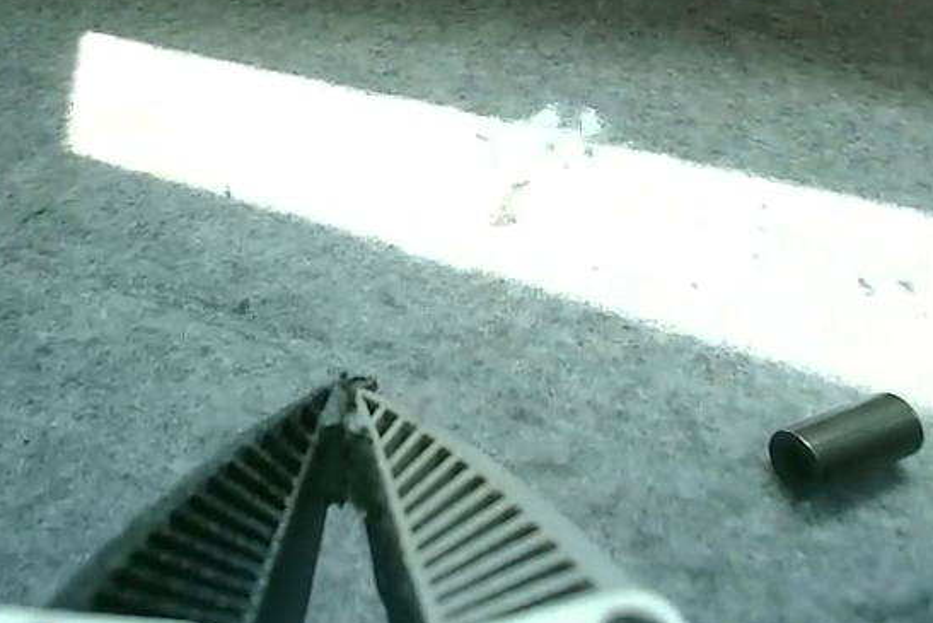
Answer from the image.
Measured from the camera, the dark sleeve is twenty centimetres away.
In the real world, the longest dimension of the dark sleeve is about four centimetres.
